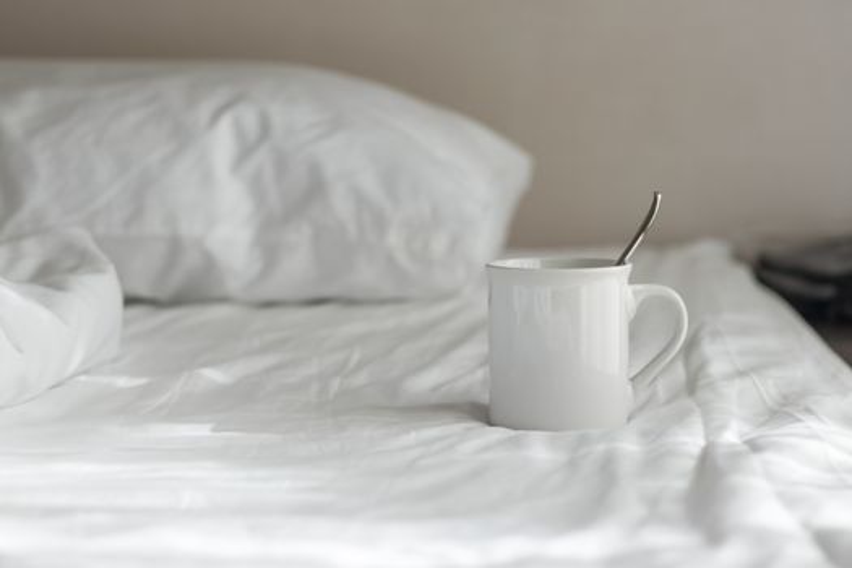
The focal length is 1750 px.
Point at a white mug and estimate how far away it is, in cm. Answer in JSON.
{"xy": [567, 343], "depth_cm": 96.5}
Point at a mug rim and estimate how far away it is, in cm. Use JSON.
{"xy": [557, 265], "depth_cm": 102.3}
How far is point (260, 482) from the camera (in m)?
0.856
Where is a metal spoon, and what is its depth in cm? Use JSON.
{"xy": [641, 231], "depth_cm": 99.1}
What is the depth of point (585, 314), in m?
0.967
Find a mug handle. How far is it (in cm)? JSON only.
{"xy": [675, 336], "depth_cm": 100.8}
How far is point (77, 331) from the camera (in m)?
1.069
